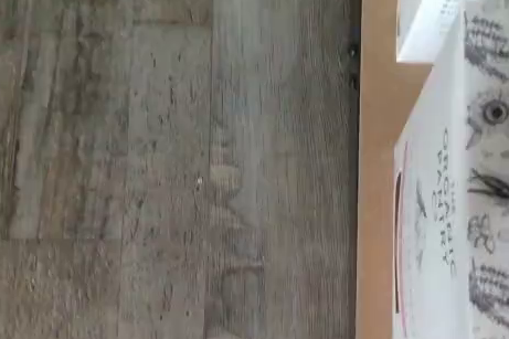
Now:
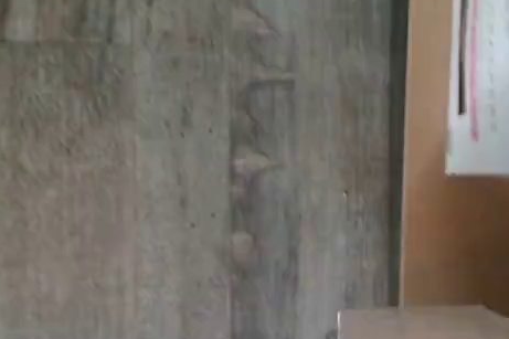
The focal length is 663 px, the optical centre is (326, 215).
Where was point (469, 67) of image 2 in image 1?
[399, 276]
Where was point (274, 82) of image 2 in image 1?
[246, 269]
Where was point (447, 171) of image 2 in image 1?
out of view
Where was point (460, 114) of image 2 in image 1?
[397, 312]
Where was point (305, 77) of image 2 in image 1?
[273, 265]
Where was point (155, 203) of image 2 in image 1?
out of view
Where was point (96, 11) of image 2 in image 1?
[92, 211]
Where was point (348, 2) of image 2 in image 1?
[310, 201]
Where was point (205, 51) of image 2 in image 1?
[186, 243]
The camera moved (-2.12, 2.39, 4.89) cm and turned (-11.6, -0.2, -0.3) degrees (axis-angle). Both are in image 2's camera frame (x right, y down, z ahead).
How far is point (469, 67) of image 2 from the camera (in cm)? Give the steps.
Match in image 1: (399, 276)
Lens distortion: small
With the camera's turn undone = (399, 276) rotated by (11.6, 0.2, 0.3) degrees = (402, 142)
Shift in y = 142 - 67 = 75 px
Pixels from centre = 142 - 215 = -73 px
Depth = (focal length * move down - pixels from centre * move ahead) / shift = (663 * 2.39 - (-73) * 4.89) / 75 = (1584.57 - (-356.97)) / 75 = 1941.54 / 75 = 25.9 cm
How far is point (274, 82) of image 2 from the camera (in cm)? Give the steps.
Match in image 1: (246, 269)
Lens distortion: small
With the camera's turn undone = (246, 269) rotated by (11.6, 0.2, 0.3) degrees = (248, 134)
Shift in y = 134 - 82 = 52 px
Pixels from centre = 134 - 215 = -81 px
Depth = (focal length * move down - pixels from centre * move ahead) / shift = (663 * 2.39 - (-81) * 4.89) / 52 = (1584.57 - (-396.09)) / 52 = 1980.66 / 52 = 38.1 cm
